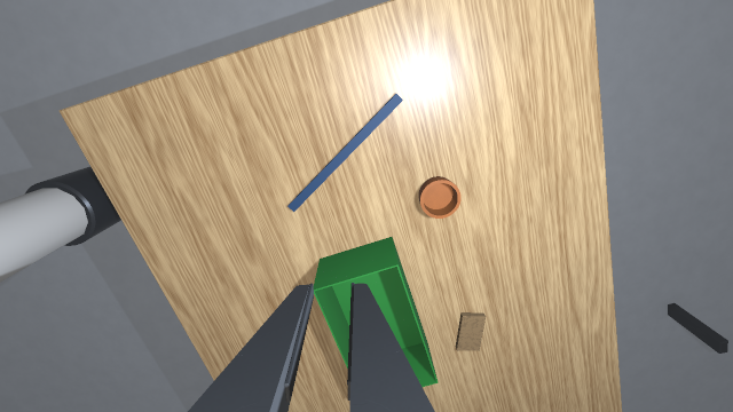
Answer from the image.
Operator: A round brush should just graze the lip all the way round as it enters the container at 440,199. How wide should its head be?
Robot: about 44mm
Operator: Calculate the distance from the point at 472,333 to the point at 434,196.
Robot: about 230mm
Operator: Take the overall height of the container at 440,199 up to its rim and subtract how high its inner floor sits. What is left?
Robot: about 21mm
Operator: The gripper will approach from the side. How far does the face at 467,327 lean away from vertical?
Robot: about 89°
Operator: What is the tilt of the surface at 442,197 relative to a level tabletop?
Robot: about 0°
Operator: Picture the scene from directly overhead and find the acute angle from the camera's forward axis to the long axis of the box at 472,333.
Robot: about 6°
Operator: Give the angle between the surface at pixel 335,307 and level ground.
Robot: about 88°
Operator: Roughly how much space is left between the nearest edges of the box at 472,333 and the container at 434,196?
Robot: about 170mm
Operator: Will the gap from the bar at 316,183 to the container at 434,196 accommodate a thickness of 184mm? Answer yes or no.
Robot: no
